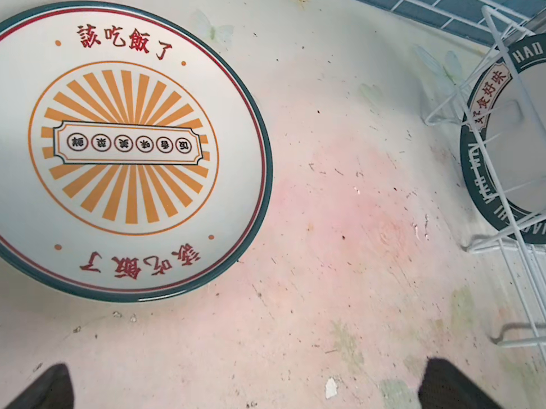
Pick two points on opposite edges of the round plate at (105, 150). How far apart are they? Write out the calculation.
Actual size: about 19.7 cm
Edges: (46, 284), (164, 19)
Size in pixels = sqrt((164 - 46)^2 + (284 - 19)^2) = 290 px
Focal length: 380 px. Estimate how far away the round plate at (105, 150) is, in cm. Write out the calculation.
Depth = focal length * actual size / size in pixels = 380 * 19.7 / 290 = 25.8 cm
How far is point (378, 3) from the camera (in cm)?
56.9
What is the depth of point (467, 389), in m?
0.081
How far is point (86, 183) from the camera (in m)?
0.239
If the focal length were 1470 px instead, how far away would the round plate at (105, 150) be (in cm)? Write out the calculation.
Depth = focal length * actual size / size in pixels = 1470 * 19.7 / 290 = 99.9 cm
